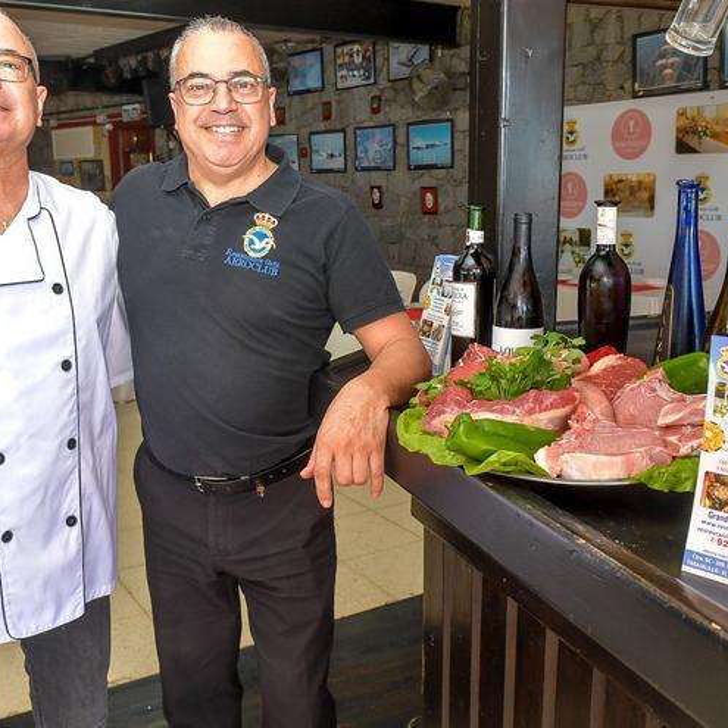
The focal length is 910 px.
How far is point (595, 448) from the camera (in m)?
1.166
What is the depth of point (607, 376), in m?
1.499
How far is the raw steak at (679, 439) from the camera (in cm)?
119.3
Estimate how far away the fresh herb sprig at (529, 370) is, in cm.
144.5
